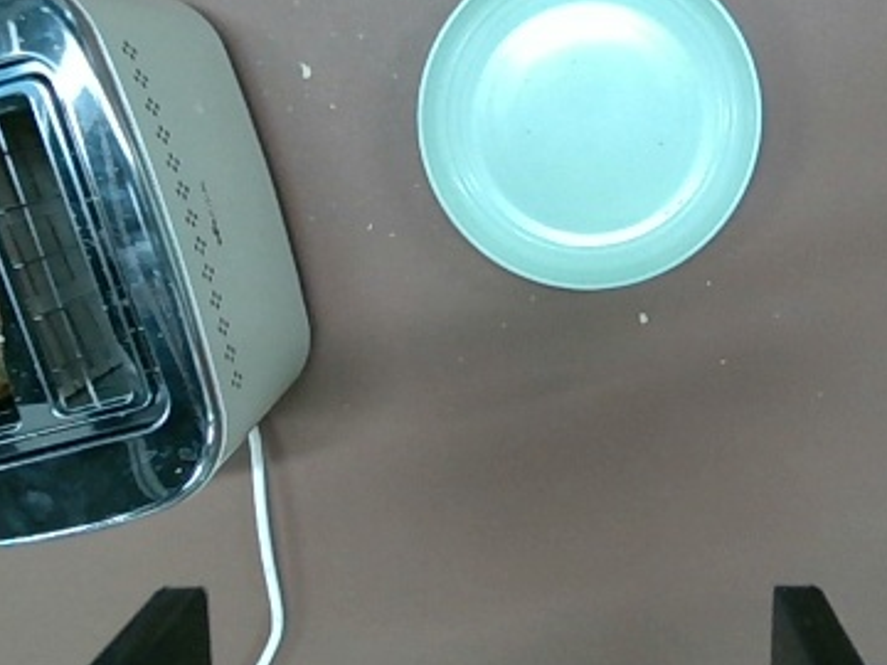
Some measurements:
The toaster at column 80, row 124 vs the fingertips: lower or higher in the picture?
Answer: Higher
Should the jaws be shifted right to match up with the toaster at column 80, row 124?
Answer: No
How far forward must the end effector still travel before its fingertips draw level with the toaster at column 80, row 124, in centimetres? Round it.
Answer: 24
